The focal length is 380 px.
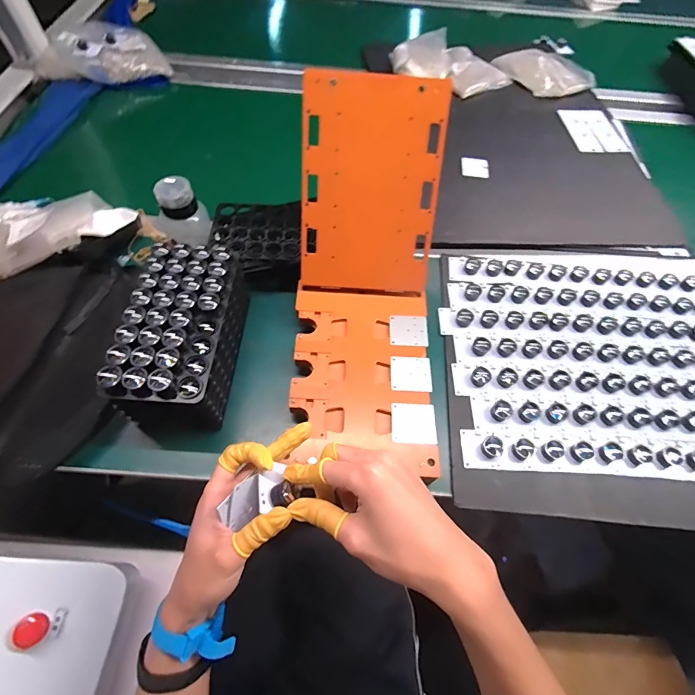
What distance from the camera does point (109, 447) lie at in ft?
1.368

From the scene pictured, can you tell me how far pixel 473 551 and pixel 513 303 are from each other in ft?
1.231

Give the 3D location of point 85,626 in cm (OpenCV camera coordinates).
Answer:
(-29.7, 31.7, 42.7)

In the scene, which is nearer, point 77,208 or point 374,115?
point 374,115

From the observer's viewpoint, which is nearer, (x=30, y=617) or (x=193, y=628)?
(x=193, y=628)

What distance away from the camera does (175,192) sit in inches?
18.17

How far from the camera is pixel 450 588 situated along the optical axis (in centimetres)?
24.7

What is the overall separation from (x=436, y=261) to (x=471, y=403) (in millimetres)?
232

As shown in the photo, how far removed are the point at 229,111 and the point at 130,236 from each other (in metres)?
0.448

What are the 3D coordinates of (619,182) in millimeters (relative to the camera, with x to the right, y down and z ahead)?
(487, -294, 674)

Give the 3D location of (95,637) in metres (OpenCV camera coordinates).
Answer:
(-0.288, 0.332, 0.431)

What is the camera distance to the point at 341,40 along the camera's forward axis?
116.3 cm

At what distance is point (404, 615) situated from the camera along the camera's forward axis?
0.449 meters

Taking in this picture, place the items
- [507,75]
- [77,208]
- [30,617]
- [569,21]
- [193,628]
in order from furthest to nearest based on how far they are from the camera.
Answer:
1. [569,21]
2. [507,75]
3. [77,208]
4. [30,617]
5. [193,628]

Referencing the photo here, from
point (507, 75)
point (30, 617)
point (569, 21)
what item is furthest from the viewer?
point (569, 21)

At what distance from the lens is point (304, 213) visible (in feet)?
1.489

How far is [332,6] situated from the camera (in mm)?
1100

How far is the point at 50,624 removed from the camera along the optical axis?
40.6cm

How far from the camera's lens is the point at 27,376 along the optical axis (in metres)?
0.423

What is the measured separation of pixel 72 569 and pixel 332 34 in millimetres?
1431

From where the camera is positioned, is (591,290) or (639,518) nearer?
(639,518)

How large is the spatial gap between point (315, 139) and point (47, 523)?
1.126 meters

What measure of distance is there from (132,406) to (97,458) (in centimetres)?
6.6
